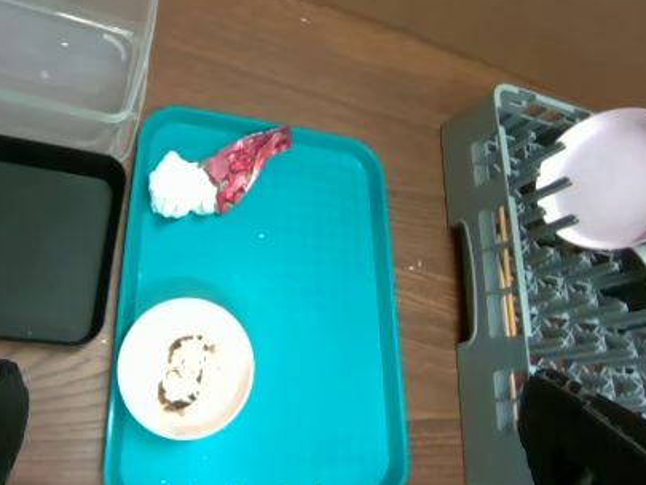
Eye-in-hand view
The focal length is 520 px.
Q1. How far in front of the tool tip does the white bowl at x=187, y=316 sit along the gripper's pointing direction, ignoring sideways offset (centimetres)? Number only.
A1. 31.9

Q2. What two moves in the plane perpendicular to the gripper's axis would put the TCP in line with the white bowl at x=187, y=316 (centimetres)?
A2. left by 8.2 and down by 23.3

